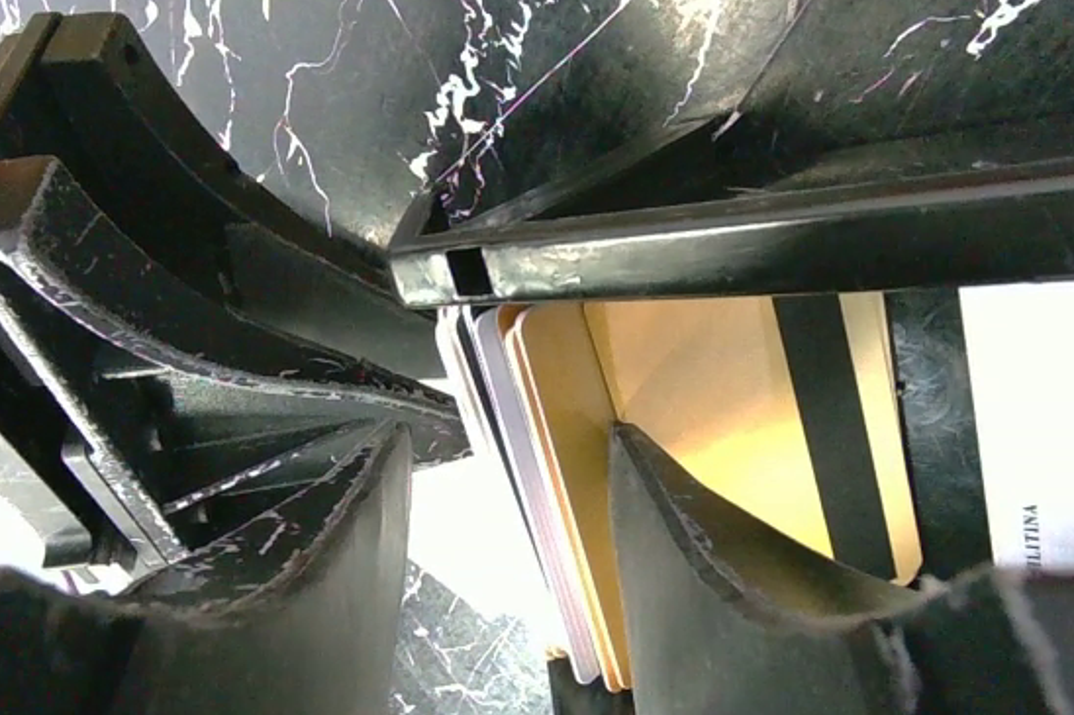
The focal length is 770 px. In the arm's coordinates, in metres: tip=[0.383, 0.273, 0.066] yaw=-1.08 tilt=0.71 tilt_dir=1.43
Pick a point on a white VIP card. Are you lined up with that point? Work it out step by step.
White VIP card: pixel (1051, 349)
Going straight down, the gripper lands at: (644, 331)
Error right in the image ≈ 0.082 m
Error up in the image ≈ 0.020 m, after correcting for the viewing angle (in raw pixels, the point is below the landing spot)
Image right, in the arm's axes = (cos(yaw), sin(yaw)) = (cos(-1.08), sin(-1.08)) = (0.471, -0.882)
Image up, in the arm's axes = (-sin(yaw), cos(yaw)) = (0.882, 0.471)
Move = error right × image right + error up × image up = 0.082 × (0.471, -0.882) + 0.020 × (0.882, 0.471) = (0.056, -0.063) m
New position = tip + move = (0.383, 0.273) + (0.056, -0.063) = (0.439, 0.210) m
Distance to move = √(0.056² + (-0.063)²) = 0.084 m
Lined up (within 0.02 m)? 0.084 ≥ 0.02, so no
